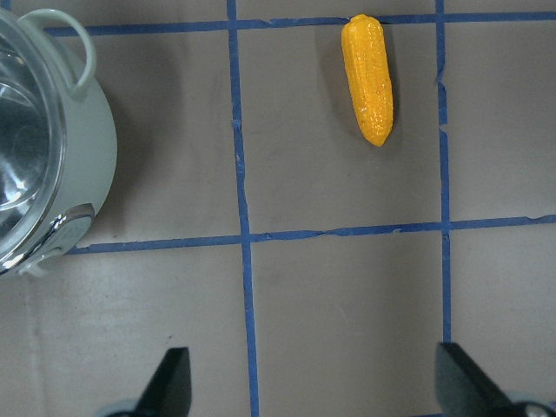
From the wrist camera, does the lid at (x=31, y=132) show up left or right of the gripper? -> Left
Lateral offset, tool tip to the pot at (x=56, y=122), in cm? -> 18.7 cm to the left
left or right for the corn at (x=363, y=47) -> Right
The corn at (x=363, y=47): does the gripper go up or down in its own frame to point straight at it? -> Up
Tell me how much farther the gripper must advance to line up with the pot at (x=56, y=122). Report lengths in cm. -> About 16.5 cm
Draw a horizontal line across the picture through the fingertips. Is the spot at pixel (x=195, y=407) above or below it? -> Below
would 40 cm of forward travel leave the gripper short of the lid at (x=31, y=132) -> No
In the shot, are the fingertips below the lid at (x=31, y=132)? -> Yes
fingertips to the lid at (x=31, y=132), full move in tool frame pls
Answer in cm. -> 25.4 cm to the left, 11.1 cm up and 24.1 cm forward
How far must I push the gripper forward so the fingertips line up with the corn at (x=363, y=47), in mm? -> About 273 mm
